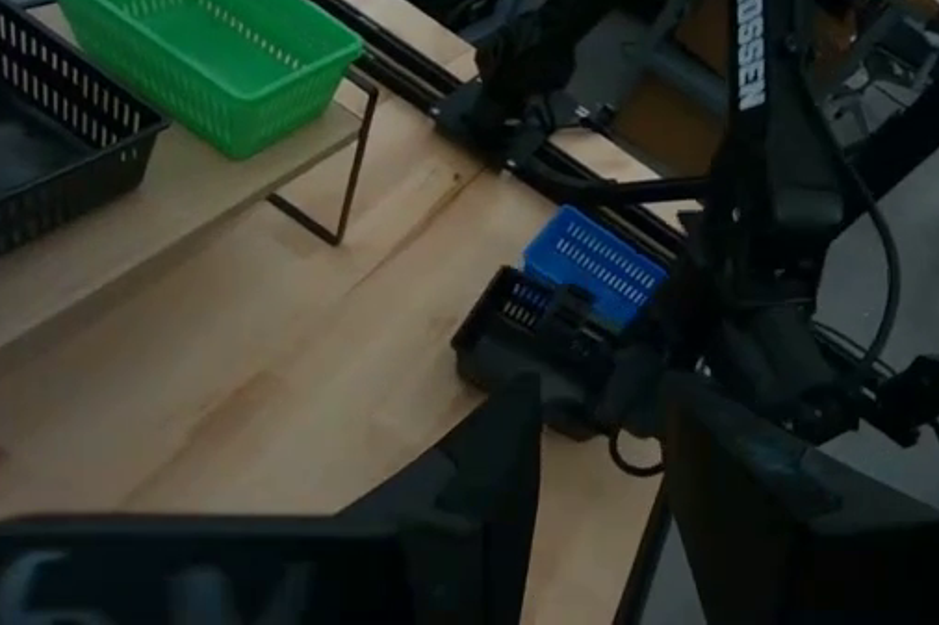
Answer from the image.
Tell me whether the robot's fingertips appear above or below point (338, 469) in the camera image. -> Above.
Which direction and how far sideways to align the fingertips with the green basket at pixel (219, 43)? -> Left by 249 millimeters.
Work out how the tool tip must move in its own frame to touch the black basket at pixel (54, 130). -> Left by 307 millimeters; up by 28 millimeters; forward by 268 millimeters.
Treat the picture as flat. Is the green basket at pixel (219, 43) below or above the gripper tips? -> Above.
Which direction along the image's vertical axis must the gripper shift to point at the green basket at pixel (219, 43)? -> Up.
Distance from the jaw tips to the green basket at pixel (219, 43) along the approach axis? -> 365 millimeters.
